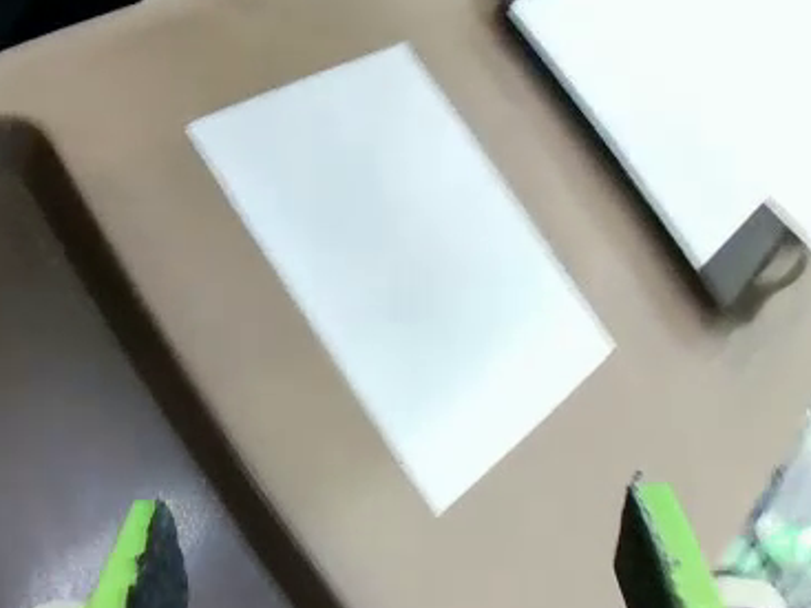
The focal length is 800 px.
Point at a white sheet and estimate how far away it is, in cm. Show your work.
Pixel: (458, 330)
Edges: (294, 85), (527, 434)
Size in the image = √((527 - 294)² + (434 - 85)²) = 420 px
Real size ≈ 29.8 cm
Distance from the camera = focal length × real size / size in the image = 800 × 29.8 / 420 = 56.8 cm
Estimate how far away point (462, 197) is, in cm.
59.9
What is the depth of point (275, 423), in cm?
46.1
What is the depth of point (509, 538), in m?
0.503
